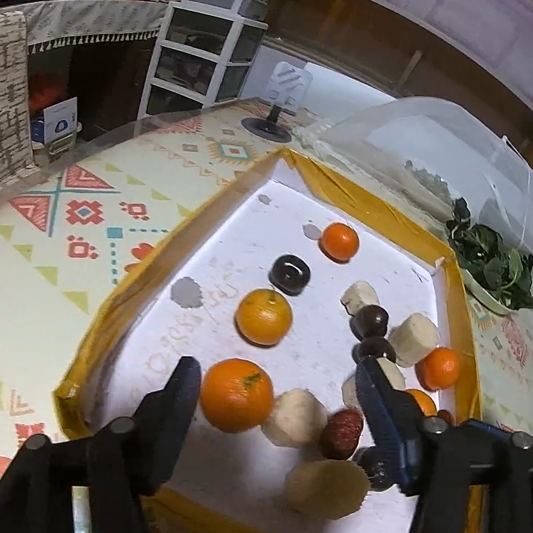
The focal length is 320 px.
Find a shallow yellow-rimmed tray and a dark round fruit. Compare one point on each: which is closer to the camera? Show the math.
Shallow yellow-rimmed tray: pixel (223, 489), depth ~ 12.6 cm
Dark round fruit: pixel (288, 273), depth ~ 21.9 cm
Compare the depths: 12.6 < 21.9
Answer: shallow yellow-rimmed tray
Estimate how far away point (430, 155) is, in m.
0.506
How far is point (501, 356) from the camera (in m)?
0.305
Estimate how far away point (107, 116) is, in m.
1.254
